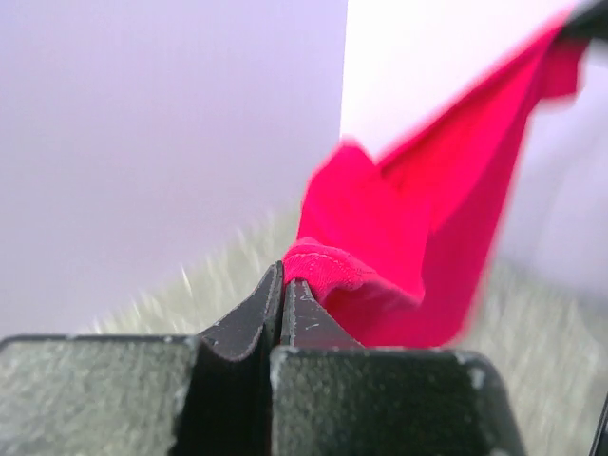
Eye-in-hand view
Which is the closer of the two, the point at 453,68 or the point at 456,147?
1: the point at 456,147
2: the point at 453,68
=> 1
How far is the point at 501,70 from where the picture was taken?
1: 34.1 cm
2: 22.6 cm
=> 1
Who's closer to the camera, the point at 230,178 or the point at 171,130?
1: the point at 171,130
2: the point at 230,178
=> 1
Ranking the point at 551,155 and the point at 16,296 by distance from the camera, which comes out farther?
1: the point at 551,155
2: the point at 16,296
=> 1
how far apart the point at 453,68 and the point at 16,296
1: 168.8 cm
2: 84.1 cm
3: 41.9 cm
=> 2
